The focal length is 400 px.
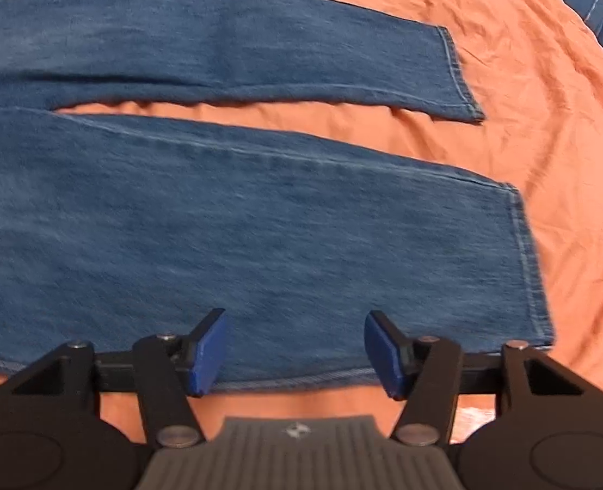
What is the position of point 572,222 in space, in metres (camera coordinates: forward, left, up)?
(0.343, -0.275, 0.020)

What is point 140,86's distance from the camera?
0.346 m

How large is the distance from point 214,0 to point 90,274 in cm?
35.5

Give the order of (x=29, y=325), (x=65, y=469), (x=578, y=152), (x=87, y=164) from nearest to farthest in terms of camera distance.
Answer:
1. (x=65, y=469)
2. (x=29, y=325)
3. (x=87, y=164)
4. (x=578, y=152)

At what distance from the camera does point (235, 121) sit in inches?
13.60

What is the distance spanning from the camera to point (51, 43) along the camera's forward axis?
35.7cm

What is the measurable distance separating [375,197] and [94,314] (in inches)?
9.05

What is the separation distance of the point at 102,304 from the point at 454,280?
258mm

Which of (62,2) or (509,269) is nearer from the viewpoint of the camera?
(509,269)

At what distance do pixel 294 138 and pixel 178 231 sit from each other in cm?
12.1

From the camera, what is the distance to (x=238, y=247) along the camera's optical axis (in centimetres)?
29.5

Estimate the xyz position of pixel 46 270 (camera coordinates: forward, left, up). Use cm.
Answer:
(26.2, 19.2, -2.1)

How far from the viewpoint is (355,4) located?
0.445 meters

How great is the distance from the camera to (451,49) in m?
0.435

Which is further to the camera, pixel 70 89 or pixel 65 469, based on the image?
pixel 70 89

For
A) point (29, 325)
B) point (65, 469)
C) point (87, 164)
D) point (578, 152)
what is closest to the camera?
point (65, 469)

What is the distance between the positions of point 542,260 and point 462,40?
0.313 metres

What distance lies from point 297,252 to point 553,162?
0.308 metres

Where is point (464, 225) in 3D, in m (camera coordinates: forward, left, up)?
(0.312, -0.133, 0.015)

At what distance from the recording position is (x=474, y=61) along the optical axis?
435 millimetres

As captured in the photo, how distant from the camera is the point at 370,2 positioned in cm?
45.0

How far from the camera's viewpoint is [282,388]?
24.0 centimetres

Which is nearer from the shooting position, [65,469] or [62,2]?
[65,469]
